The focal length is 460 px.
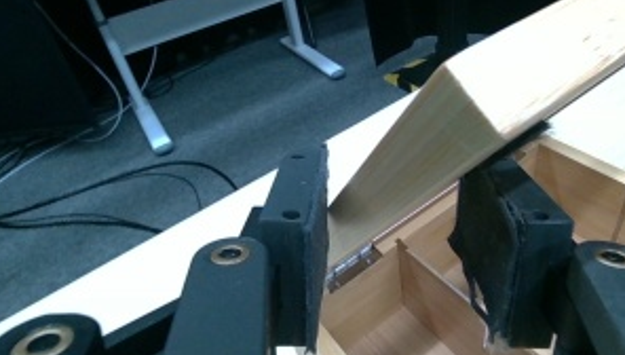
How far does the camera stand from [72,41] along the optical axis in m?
1.891

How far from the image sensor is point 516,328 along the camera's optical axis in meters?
0.078

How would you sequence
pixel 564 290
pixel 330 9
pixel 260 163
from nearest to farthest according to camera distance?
pixel 564 290 → pixel 260 163 → pixel 330 9

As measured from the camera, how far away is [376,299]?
29.5cm

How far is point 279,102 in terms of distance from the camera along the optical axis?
1883 millimetres

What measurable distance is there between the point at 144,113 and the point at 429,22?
115.9 centimetres

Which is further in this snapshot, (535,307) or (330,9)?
(330,9)

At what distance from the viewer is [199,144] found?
68.62 inches

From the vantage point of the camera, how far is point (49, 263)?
138.4 cm

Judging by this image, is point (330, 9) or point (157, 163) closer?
point (157, 163)

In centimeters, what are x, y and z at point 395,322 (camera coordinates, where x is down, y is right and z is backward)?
(10.0, 5.8, -31.5)

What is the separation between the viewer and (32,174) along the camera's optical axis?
1.765 m

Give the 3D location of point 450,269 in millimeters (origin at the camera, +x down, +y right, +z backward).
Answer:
(68, 102, -332)

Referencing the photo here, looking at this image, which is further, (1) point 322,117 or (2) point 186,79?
(2) point 186,79

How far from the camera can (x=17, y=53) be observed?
5.183 ft

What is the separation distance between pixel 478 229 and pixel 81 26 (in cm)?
210.5

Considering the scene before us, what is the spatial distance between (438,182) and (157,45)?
227.7cm

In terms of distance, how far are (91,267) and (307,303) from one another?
141.5 cm

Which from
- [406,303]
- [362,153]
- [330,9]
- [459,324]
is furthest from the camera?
[330,9]

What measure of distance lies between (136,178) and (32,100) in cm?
48.1

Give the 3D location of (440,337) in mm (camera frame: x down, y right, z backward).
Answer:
(104, 84, -295)

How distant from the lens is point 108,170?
66.93 inches

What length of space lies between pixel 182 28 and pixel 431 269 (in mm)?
1932
